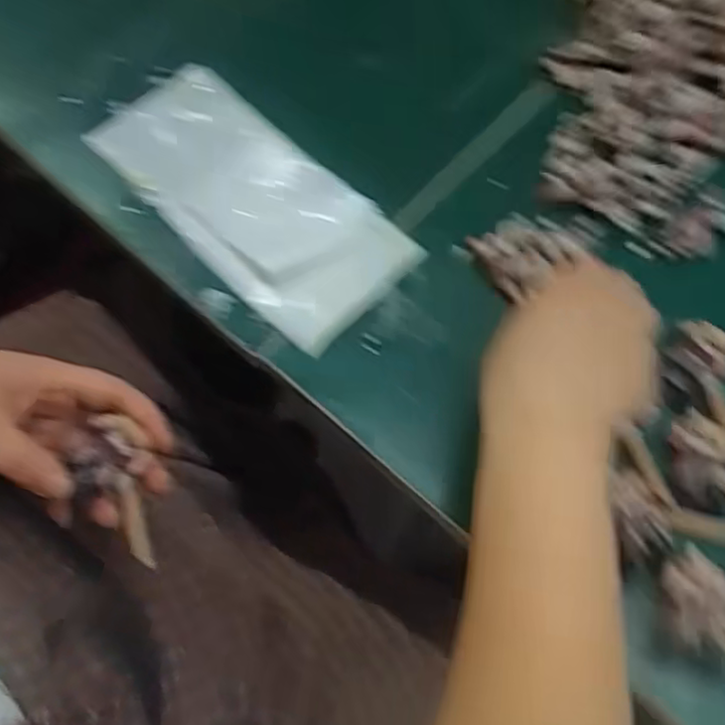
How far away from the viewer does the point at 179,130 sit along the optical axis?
46.2 cm

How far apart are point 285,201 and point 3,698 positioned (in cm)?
29.8

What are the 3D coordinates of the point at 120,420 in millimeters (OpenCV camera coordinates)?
(-132, 32, 370)

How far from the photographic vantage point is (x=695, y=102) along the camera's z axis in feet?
1.553

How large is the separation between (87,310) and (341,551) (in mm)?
295

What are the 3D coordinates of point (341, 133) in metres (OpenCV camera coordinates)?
(-0.018, -0.188, 0.559)

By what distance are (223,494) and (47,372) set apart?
0.799 ft

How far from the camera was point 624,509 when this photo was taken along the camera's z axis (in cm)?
36.3

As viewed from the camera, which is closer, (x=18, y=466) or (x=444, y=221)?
(x=18, y=466)

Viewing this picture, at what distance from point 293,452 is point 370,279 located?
0.225m

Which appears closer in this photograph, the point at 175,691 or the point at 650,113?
the point at 175,691

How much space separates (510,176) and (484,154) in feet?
0.085

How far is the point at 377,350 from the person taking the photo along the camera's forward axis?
16.14 inches

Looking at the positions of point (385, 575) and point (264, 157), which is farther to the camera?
point (385, 575)

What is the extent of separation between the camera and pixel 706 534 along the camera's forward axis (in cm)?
36.4

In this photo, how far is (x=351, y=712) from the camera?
44.3 cm

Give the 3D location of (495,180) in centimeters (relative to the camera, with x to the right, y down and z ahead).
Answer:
(8.9, -12.2, 45.6)

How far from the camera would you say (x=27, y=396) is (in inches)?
13.86

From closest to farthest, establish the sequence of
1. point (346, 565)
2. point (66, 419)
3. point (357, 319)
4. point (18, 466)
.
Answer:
1. point (18, 466)
2. point (66, 419)
3. point (357, 319)
4. point (346, 565)

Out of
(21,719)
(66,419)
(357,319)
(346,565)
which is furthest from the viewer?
(346,565)

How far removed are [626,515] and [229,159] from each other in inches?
12.91

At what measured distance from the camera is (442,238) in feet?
1.454

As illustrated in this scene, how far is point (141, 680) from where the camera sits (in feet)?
1.199
